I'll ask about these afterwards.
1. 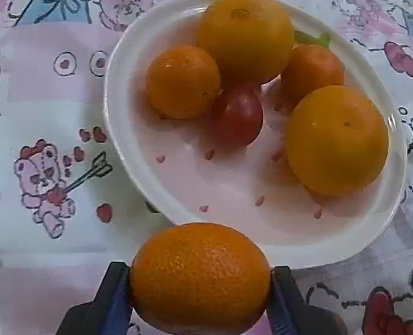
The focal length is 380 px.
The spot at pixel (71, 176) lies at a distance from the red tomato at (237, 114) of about 9.8 centimeters.
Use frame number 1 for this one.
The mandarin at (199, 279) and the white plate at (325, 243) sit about 11.7 centimeters from each other.
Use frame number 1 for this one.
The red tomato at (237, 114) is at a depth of 21.3 centimeters.
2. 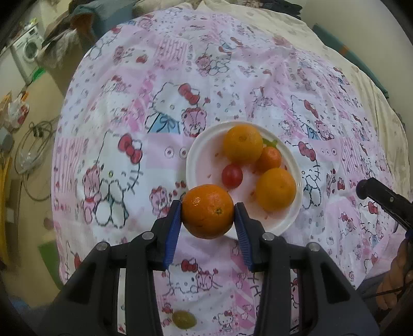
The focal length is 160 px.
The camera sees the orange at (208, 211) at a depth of 10.4 centimeters.
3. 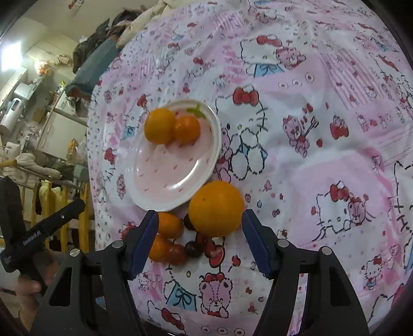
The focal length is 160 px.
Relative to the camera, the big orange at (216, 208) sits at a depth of 15.6 centimeters.
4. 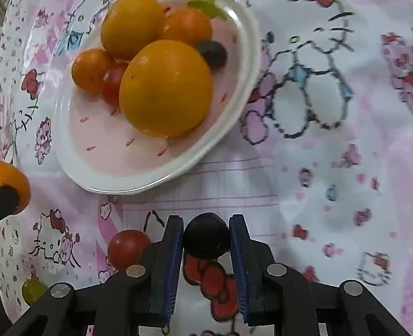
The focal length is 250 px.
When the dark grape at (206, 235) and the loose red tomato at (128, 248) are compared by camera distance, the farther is the loose red tomato.
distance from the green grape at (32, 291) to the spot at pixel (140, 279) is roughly 20.0 centimeters
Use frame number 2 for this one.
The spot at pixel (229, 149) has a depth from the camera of 23.0 centimeters.
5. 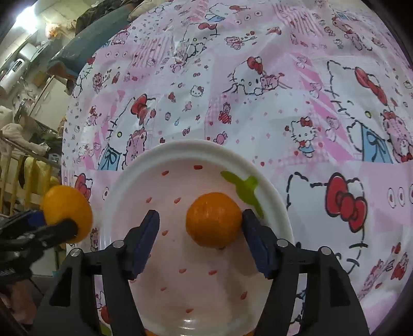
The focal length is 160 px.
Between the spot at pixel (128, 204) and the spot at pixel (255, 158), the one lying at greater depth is the spot at pixel (128, 204).
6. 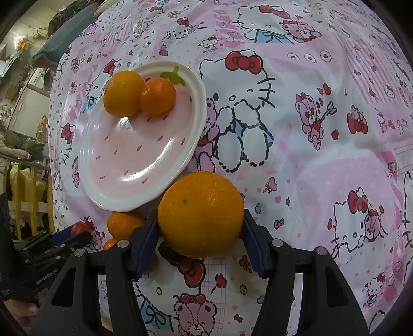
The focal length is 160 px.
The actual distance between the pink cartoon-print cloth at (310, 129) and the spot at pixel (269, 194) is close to 7.0 centimeters.
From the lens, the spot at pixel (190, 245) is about 9.2 centimeters away.
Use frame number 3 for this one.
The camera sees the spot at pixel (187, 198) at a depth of 20.1 centimeters.
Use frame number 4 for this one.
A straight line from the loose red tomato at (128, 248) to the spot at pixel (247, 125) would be 11.1 centimeters long.
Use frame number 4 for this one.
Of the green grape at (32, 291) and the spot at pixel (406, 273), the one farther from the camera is the green grape at (32, 291).
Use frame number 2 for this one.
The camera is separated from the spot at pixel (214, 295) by 16.5 centimeters.
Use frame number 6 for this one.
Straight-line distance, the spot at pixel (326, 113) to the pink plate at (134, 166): 21.5 centimeters.
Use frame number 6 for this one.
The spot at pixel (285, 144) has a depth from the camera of 11.5 centimeters.
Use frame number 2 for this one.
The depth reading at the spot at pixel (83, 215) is 16.4 centimeters.
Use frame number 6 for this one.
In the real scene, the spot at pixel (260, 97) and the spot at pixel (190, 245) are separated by 13.3 centimeters, point to point.
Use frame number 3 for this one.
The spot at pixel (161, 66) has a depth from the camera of 37.8 centimeters.
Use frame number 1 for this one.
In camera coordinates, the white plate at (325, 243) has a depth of 19.6 centimeters.
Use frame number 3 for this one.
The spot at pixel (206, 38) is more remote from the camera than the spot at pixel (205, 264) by 11.2 centimeters.
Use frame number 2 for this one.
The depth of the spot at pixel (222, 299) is 16.3 centimeters.
